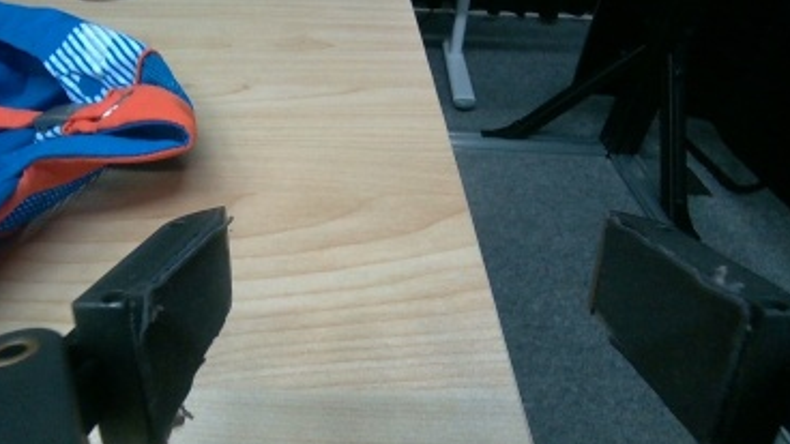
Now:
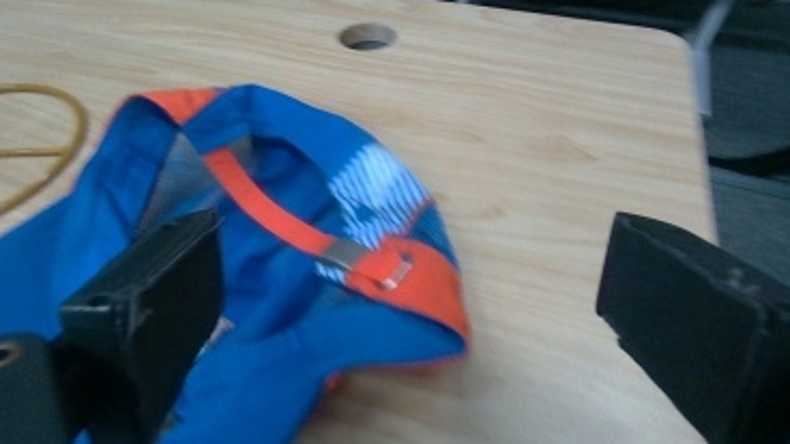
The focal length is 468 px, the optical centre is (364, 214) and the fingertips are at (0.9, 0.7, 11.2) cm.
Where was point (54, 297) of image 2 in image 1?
out of view
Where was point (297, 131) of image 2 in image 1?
[0, 28]
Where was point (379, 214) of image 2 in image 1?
[103, 79]
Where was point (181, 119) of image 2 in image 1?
out of view
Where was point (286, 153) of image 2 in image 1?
[2, 65]
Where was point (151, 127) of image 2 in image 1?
out of view
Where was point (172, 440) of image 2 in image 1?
out of view
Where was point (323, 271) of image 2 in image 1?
[40, 136]
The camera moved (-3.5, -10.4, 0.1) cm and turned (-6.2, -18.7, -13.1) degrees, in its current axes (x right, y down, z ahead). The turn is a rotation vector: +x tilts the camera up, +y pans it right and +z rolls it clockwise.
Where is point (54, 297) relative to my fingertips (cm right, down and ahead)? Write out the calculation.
Match in image 1: out of view, so can't triangulate
Estimated depth ≈ 21.0 cm
Right of the camera = (x - centre x) * depth / focal length = (54 - 364) * 21.0 / 468 = -13.9 cm
Down from the camera = (y - centre y) * depth / focal length = (297 - 214) * 21.0 / 468 = 3.7 cm
Offset = (right, down, depth) - fingertips = (-13.9, 3.7, 21.0) - (0.9, 0.7, 11.2) = (-14.8, 3.0, 9.8) cm
Between the fingers? no
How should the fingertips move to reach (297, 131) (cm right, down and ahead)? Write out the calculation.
Match in image 1: (0, 28)
Lens distortion: small
With the camera's turn undone = (0, 28) rotated by (6.2, 18.7, 13.1) degrees = (236, -53)
Disparity in y = -53 - 131 = -184 px
Pixels from centre = -53 - 214 = -267 px
Depth = (focal length * move down - pixels from centre * move ahead) / disparity = (468 * (-10.4) - (-267) * 0.1) / (-184) = (-4867.2 - (-26.7)) / (-184) = -4840.5 / (-184) = 26.3 cm
Right of the camera = (x - centre x) * depth / focal length = (297 - 364) * 26.3 / 468 = -3.8 cm
Down from the camera = (y - centre y) * depth / focal length = (131 - 214) * 26.3 / 468 = -4.7 cm
Offset = (right, down, depth) - fingertips = (-3.8, -4.7, 26.3) - (0.9, 0.7, 11.2) = (-4.7, -5.4, 15.1) cm
Between the fingers? no
